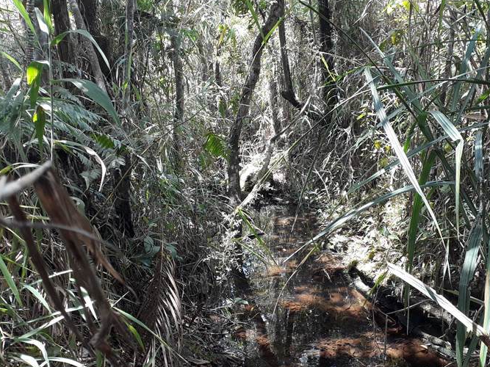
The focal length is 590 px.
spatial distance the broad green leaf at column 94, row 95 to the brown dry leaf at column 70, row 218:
1.3 metres
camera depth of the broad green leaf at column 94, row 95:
2.2 metres
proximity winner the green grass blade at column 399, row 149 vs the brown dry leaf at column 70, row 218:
the brown dry leaf
